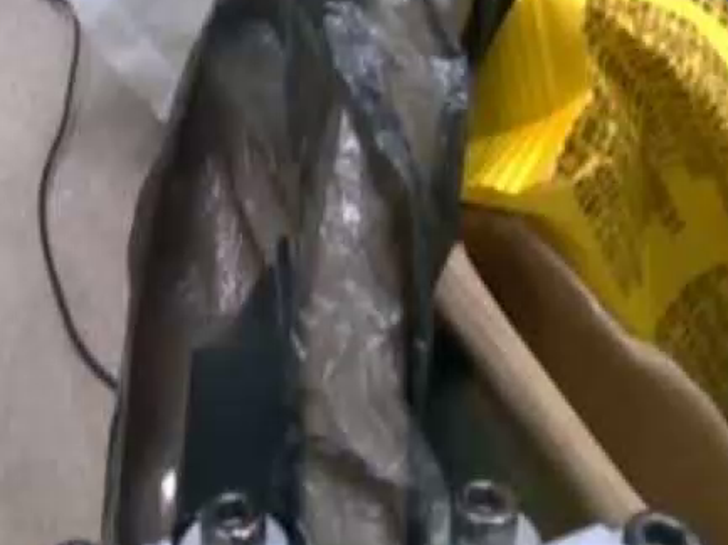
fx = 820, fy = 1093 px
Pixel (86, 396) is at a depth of 65.4 centimetres.
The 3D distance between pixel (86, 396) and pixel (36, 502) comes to 8.2 centimetres.
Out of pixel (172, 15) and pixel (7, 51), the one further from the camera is pixel (7, 51).
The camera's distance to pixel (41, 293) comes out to 71.5 centimetres.
